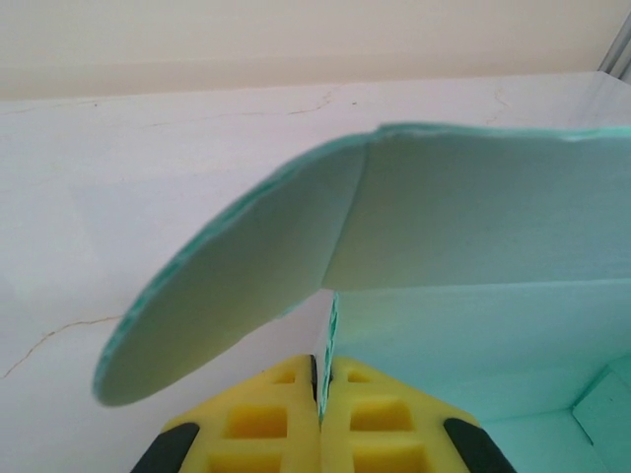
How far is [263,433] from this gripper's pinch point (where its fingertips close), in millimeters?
25

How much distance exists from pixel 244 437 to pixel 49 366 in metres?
0.17

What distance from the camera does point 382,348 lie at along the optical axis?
0.392ft

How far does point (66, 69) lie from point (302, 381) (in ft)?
1.48

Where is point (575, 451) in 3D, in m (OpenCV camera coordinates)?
(0.118, 0.098, 0.175)

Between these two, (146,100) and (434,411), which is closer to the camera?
(434,411)

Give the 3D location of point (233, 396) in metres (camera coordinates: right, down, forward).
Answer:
(-0.016, 0.030, 0.073)

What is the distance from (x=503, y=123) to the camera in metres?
0.43

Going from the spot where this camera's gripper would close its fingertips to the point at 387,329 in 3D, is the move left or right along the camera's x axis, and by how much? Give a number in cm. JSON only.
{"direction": "right", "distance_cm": 1.9}

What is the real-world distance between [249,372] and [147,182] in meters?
0.18

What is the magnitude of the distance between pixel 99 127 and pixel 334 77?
0.28 metres

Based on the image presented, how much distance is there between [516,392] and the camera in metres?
0.17

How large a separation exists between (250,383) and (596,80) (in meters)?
0.69

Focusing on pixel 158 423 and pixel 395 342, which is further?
pixel 158 423

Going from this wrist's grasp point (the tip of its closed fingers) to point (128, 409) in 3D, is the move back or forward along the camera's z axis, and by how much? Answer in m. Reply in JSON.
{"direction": "forward", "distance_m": 0.086}

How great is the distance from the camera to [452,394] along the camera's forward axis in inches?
6.43

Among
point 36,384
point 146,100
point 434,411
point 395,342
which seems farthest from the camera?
point 146,100

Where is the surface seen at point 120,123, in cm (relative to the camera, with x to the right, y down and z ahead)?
(-18.6, -10.7, 36.7)

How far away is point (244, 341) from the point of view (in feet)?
0.69

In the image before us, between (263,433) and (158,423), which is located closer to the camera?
(263,433)

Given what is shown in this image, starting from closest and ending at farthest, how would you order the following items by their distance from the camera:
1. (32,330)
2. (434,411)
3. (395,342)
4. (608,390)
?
(434,411) < (395,342) < (608,390) < (32,330)

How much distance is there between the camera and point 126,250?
251 mm

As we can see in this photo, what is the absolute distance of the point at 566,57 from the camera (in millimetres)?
575

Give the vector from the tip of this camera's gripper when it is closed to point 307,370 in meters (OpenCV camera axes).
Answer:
(-0.004, -0.006, -0.009)

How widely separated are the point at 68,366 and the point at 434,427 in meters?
0.20

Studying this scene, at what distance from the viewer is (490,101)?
475mm

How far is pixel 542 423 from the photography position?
0.597ft
